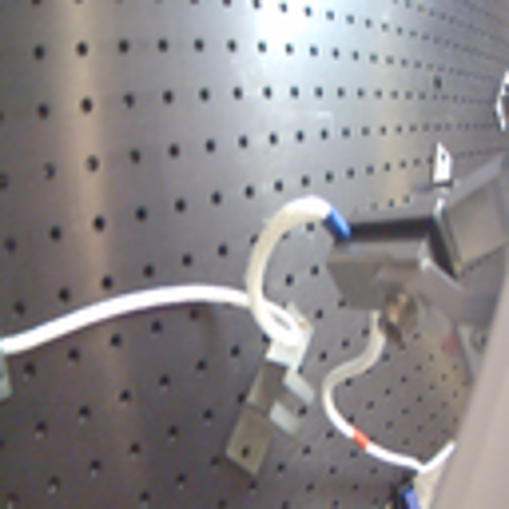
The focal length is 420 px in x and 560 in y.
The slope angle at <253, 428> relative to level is 2°.
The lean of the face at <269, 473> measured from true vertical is 90°.
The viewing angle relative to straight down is 35°.
